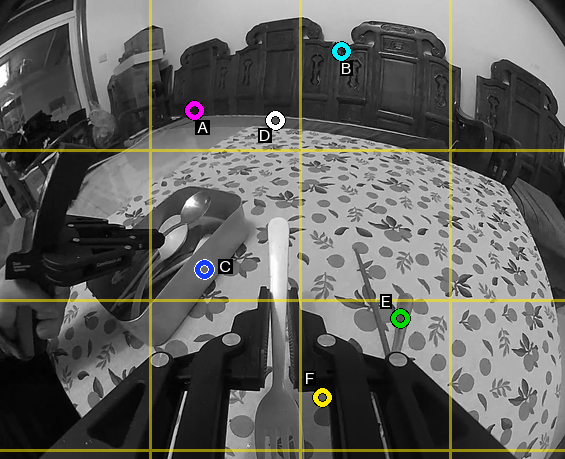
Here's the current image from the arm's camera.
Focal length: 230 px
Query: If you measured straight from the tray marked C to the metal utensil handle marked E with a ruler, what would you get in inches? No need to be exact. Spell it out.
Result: eight inches
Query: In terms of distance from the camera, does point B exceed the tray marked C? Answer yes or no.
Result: yes
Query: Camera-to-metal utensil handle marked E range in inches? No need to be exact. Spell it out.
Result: eight inches
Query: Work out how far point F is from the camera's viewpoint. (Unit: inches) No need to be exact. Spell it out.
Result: six inches
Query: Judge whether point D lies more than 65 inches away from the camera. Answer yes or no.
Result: no
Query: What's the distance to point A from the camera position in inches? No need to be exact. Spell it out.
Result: sixty-three inches
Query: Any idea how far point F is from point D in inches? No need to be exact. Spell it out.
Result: fifty-one inches
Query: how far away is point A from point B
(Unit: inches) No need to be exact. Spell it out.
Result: forty-eight inches
